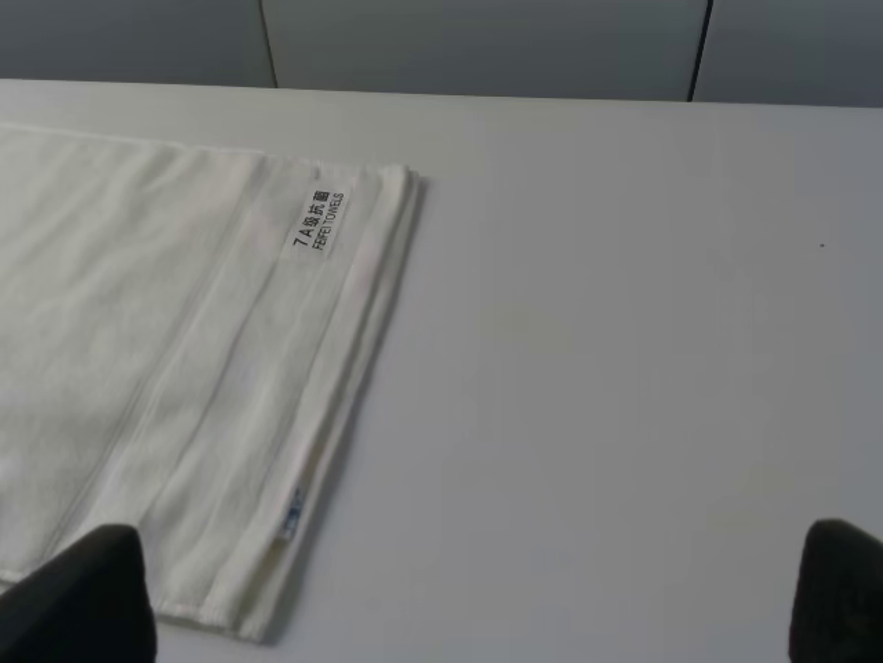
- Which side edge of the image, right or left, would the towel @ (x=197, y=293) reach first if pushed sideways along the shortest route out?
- left
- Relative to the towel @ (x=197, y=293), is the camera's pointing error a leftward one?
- no
